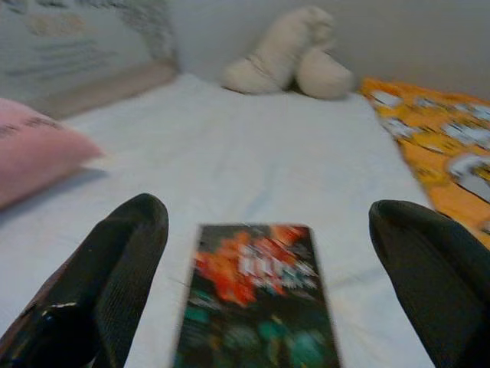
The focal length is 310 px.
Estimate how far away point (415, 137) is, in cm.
73.4
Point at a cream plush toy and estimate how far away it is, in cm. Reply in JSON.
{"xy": [293, 49], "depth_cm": 101.0}
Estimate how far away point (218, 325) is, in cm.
26.5
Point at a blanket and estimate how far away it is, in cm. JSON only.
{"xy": [439, 129], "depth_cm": 79.0}
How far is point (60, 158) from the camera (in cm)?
43.5
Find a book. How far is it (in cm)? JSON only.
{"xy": [256, 312], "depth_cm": 27.5}
